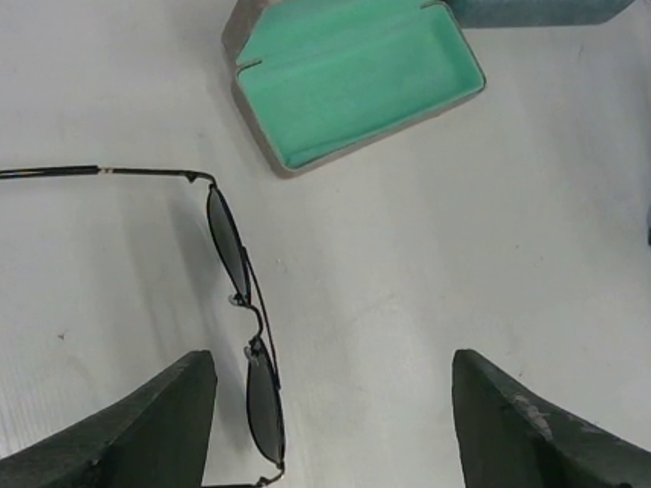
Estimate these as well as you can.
Could you estimate how much farther the surface at (323, 256) is from the camera than the surface at (475, 458)? Around 0.226 m.
Of the surface at (117, 315) and the surface at (555, 362), which lies nearer to the camera? The surface at (117, 315).
depth from camera for the surface at (38, 400) Around 0.275 m.
